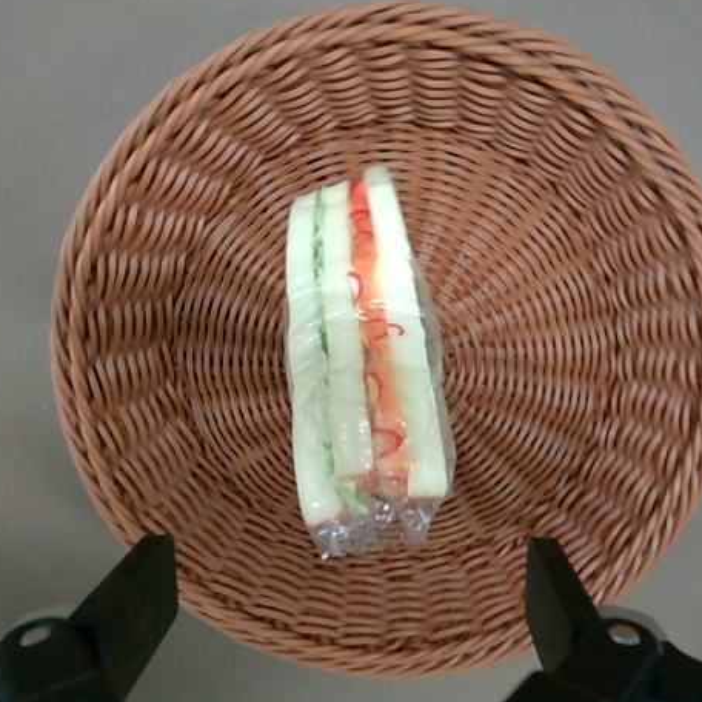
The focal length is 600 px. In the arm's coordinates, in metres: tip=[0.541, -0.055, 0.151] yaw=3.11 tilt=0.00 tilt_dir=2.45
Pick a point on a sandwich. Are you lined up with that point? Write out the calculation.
Sandwich: pixel (365, 365)
Spot straight below the gripper: (360, 510)
Gap right in the picture: about 0.002 m
Gap up in the picture: about 0.042 m
Picture right, in the arm's axes = (cos(yaw), sin(yaw)) = (cos(3.11), sin(3.11)) = (-1.000, 0.032)
Picture up, in the arm's axes = (-sin(yaw), cos(yaw)) = (-0.032, -1.000)
Move = gap right * picture right + gap up * picture up = 0.002 * (-1.000, 0.032) + 0.042 * (-0.032, -1.000) = (-0.003, -0.042) m
New position = tip + move = (0.541, -0.055) + (-0.003, -0.042) = (0.538, -0.097) m
Length of the move = sqrt((-0.003)^2 + (-0.042)^2) = 0.042 m
Lined up (within 0.02 m)? 0.042 >= 0.02, so no
